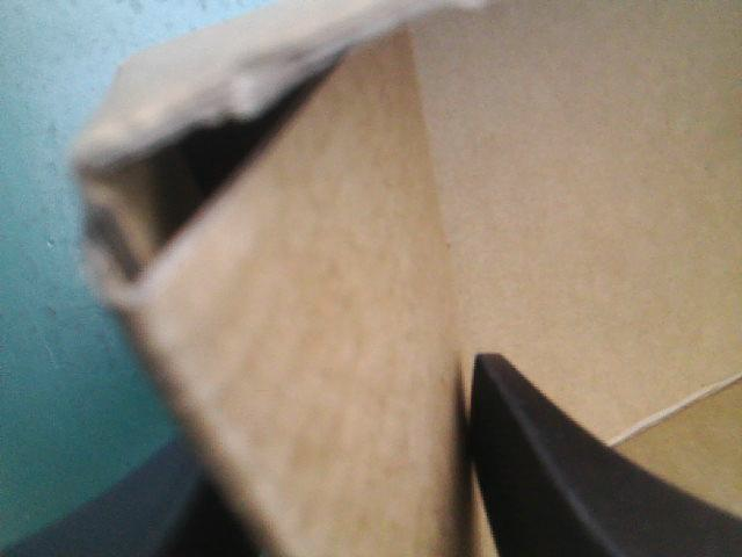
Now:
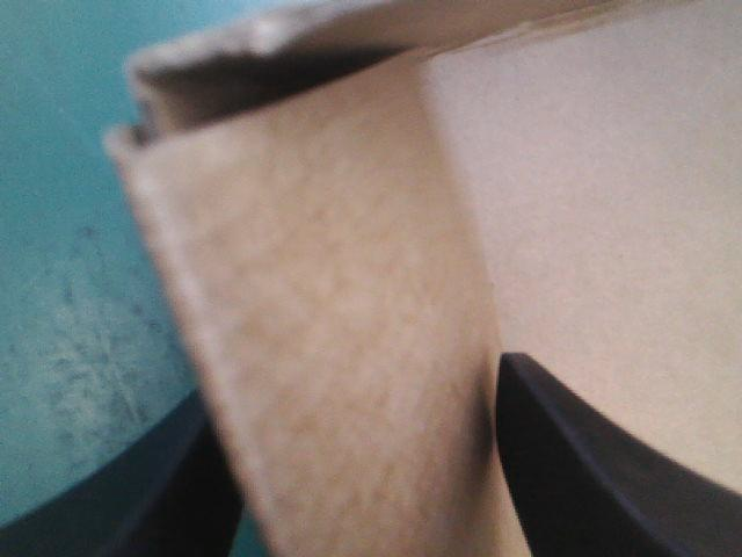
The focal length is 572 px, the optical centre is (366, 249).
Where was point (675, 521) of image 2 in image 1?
on the gripper
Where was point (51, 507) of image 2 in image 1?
on the gripper
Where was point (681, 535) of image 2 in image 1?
on the gripper
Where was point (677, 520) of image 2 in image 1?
on the gripper
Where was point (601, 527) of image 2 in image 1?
on the gripper
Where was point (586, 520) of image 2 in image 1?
on the gripper
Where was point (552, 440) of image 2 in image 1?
on the gripper
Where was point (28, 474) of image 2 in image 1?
out of view
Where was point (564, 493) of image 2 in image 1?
on the gripper
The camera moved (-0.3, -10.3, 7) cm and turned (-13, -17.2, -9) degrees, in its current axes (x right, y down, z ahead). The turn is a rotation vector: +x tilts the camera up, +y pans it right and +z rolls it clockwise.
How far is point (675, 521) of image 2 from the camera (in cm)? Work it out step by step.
Match in image 1: it moves with the camera, so can't triangulate
Depth ≈ 6.2 cm
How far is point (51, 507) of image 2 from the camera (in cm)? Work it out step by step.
Match in image 1: it moves with the camera, so can't triangulate
Depth ≈ 7.1 cm
